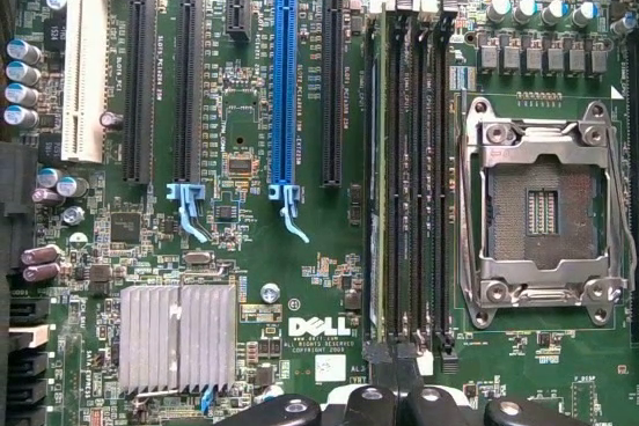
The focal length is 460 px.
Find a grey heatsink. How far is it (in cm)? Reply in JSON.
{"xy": [178, 330], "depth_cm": 19.0}
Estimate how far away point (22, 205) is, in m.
0.181
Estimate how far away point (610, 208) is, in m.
0.212
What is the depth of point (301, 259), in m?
0.202
